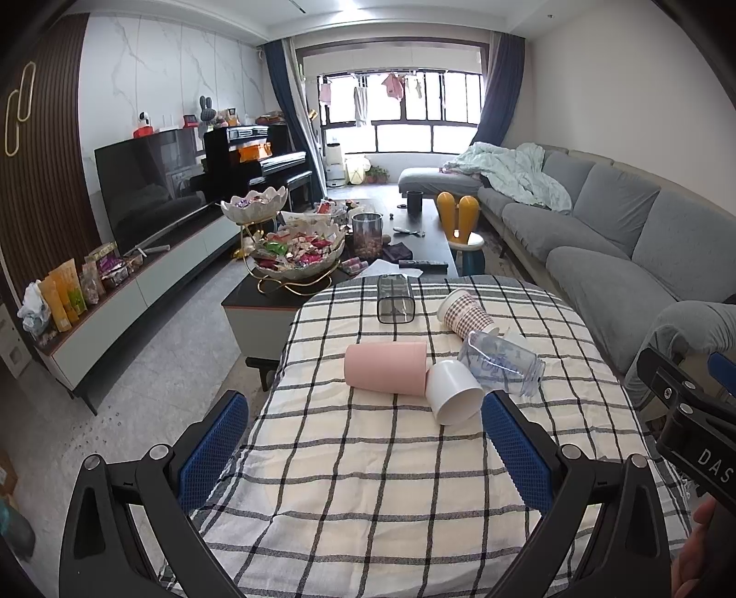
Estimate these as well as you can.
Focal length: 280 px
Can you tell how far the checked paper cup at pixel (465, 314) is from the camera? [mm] 431 mm
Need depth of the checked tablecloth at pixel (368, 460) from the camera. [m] 0.298 m
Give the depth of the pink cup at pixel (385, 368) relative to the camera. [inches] 13.7 in
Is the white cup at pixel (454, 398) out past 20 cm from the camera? yes
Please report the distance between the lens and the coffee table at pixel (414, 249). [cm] 100.0 cm
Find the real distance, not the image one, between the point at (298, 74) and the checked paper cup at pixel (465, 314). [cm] 368.9 cm
